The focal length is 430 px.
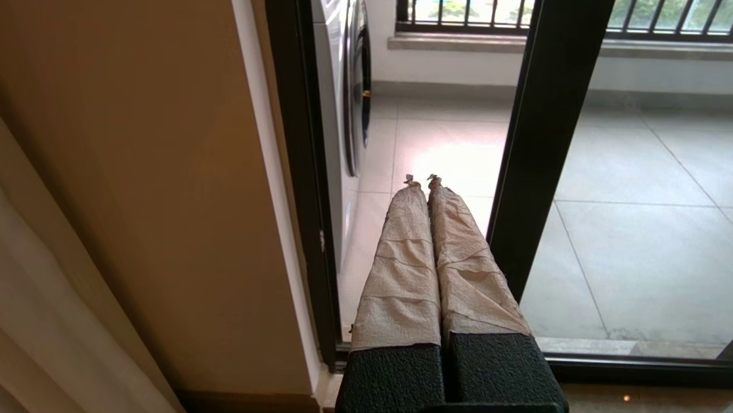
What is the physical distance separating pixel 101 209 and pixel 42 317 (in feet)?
0.506

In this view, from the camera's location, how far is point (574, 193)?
0.691 meters

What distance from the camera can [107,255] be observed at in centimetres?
65.7

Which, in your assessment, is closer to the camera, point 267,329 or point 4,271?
point 4,271

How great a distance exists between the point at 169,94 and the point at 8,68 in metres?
0.162

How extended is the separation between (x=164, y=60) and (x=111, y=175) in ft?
0.624

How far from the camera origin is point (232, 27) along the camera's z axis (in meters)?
0.421

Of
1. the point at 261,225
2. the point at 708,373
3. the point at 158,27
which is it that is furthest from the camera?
the point at 708,373

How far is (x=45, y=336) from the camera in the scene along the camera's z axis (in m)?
0.575

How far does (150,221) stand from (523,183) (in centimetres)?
52.6

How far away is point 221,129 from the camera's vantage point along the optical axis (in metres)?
0.495

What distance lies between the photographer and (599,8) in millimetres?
458

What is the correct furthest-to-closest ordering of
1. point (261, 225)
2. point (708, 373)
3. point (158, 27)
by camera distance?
point (708, 373) > point (261, 225) > point (158, 27)

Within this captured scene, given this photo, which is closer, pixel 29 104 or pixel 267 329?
pixel 29 104

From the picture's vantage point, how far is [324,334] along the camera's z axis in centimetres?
91.6

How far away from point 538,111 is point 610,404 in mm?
770

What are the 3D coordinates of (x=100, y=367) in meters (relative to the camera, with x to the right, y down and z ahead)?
(-0.402, 0.244, 0.656)

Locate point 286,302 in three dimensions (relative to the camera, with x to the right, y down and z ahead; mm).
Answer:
(-132, 157, 706)

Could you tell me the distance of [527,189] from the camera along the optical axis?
2.022 ft

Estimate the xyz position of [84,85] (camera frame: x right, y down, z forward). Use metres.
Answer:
(-0.298, -0.127, 0.470)

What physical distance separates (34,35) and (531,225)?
0.655 metres

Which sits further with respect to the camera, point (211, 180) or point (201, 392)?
point (201, 392)

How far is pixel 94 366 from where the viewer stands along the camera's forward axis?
0.646m
